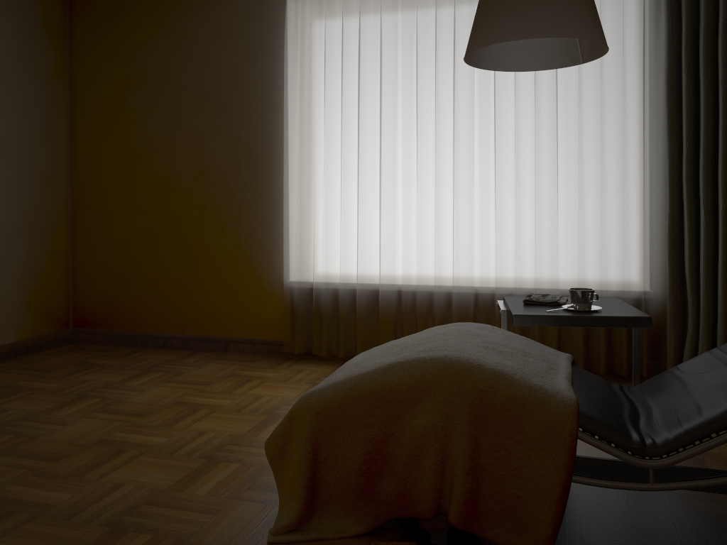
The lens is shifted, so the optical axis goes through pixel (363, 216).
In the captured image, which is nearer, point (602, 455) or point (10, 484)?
point (10, 484)

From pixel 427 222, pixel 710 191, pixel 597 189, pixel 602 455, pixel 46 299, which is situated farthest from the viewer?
pixel 46 299

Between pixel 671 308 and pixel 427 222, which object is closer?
pixel 671 308

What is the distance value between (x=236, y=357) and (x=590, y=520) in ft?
8.37

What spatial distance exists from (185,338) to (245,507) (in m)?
2.37

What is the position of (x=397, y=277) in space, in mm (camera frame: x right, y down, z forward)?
(202, 358, 3674)

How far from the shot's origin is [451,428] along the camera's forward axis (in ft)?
5.52

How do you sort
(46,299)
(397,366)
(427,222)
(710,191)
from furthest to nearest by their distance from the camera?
(46,299) → (427,222) → (710,191) → (397,366)

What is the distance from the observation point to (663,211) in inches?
127

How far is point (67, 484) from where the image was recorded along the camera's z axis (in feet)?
6.94

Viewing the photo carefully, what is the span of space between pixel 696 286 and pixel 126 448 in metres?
2.65

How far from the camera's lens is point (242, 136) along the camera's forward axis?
4031 mm

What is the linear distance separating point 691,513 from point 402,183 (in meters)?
2.20

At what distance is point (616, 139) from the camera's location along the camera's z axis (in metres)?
3.30

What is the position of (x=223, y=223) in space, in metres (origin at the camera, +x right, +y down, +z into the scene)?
(-0.91, 0.05, 4.08)

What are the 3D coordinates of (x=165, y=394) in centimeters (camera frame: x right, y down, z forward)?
(-99, 89, 314)

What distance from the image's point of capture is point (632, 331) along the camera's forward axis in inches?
101

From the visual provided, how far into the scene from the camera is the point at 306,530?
5.82ft

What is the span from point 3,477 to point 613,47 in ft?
10.9

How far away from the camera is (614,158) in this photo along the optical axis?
331 cm

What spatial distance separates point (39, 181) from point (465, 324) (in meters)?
3.26

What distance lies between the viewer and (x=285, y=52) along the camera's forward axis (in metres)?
3.85

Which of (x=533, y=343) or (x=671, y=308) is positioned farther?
(x=671, y=308)
